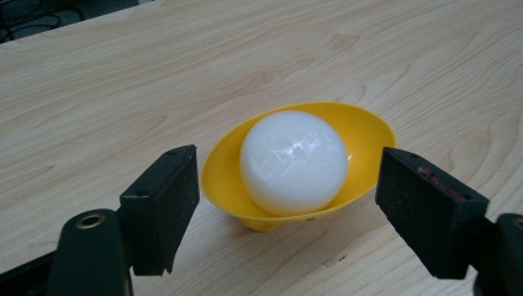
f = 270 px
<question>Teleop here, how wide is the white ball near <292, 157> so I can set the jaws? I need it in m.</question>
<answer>About 0.062 metres.</answer>
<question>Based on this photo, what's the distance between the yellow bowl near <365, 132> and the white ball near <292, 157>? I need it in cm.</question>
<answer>About 6.8 centimetres.</answer>
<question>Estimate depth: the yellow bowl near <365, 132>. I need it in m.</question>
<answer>About 0.188 metres.</answer>
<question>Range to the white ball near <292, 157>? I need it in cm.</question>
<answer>About 15.2 centimetres.</answer>
